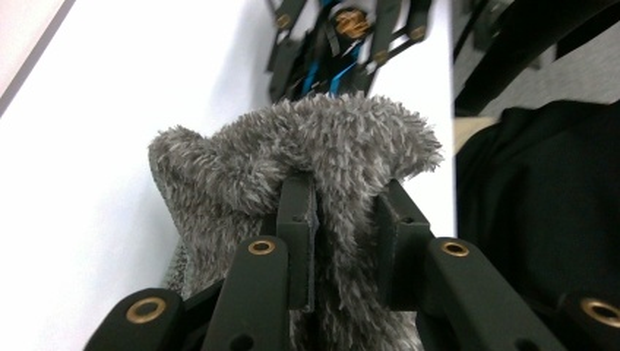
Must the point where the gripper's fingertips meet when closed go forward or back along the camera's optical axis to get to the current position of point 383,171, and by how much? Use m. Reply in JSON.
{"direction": "back", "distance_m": 0.024}

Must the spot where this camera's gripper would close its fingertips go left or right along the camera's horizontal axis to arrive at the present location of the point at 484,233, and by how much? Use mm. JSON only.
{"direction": "right", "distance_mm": 154}

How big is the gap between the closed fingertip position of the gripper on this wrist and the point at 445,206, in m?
0.14

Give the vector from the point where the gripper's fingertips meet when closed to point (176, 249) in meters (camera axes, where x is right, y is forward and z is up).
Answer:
(-0.085, 0.065, -0.034)

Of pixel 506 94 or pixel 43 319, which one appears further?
pixel 506 94

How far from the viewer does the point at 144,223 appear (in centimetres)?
18.0

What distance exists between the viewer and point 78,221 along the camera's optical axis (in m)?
0.17

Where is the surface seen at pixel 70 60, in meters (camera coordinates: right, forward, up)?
(-0.152, 0.199, 0.073)

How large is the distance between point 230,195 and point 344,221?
0.03 metres

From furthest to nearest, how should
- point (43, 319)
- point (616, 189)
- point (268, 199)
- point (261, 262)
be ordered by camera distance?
point (616, 189)
point (43, 319)
point (268, 199)
point (261, 262)

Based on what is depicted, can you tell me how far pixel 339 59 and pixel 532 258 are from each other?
234 mm

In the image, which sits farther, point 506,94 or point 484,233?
point 506,94

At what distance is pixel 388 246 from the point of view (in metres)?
0.08

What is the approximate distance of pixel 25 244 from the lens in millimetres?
165

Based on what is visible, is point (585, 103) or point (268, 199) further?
point (585, 103)

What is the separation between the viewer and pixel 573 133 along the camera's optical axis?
1.051 feet

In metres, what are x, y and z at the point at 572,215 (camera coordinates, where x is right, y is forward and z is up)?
(0.229, 0.275, -0.035)

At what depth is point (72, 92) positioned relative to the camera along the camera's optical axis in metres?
0.19

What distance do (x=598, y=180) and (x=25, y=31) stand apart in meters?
0.46

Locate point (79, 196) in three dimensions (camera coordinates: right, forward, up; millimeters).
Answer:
(-129, 177, -12)

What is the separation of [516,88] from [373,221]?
134.5 centimetres

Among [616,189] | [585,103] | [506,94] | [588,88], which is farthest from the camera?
[588,88]

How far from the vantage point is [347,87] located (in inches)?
7.24

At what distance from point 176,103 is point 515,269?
0.30 meters

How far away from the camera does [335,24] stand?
0.18 meters

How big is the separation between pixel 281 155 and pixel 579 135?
1.178ft

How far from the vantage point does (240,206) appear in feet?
0.31
